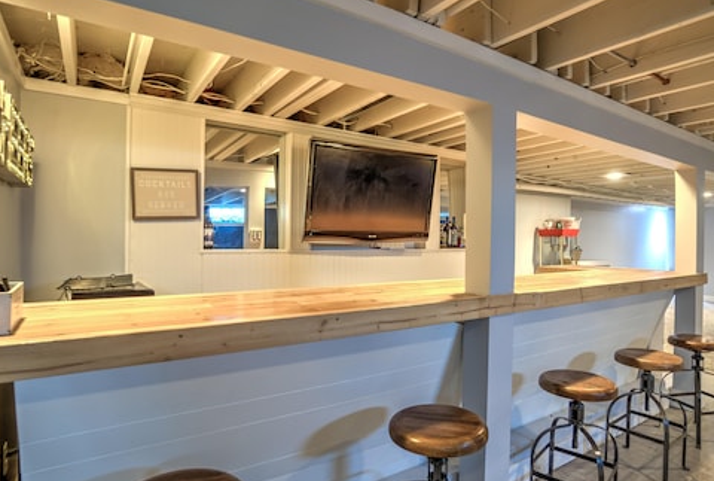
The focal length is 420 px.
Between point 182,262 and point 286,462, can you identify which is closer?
point 286,462

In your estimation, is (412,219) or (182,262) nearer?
(182,262)

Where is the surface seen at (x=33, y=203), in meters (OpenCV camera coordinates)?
(-1.98, -0.23, 2.66)

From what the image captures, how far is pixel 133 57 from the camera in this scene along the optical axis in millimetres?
2306

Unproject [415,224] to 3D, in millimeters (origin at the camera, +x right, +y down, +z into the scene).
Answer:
(560, -156, 3991)

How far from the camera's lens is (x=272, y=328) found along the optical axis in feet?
4.51

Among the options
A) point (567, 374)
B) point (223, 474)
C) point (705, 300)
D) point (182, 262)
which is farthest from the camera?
point (705, 300)

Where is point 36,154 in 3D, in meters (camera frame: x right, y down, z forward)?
(-1.97, -0.53, 2.67)

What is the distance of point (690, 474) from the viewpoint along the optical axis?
97.0 inches

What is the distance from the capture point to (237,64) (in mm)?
2460

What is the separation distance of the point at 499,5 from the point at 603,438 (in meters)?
2.84

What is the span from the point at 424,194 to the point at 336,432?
2.58 m

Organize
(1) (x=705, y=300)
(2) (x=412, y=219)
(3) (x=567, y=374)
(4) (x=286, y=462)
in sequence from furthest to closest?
(1) (x=705, y=300) > (2) (x=412, y=219) > (3) (x=567, y=374) > (4) (x=286, y=462)

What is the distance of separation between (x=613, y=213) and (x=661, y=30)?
8995 millimetres

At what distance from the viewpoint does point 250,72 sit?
2.65m

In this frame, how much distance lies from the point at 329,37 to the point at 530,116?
1164 millimetres

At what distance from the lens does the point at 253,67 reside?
8.51ft

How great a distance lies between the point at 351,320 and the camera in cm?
154

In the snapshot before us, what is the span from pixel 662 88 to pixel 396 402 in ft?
7.79

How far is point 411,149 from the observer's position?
13.4ft

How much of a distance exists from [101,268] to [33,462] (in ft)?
5.80

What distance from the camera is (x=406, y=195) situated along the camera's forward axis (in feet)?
12.7
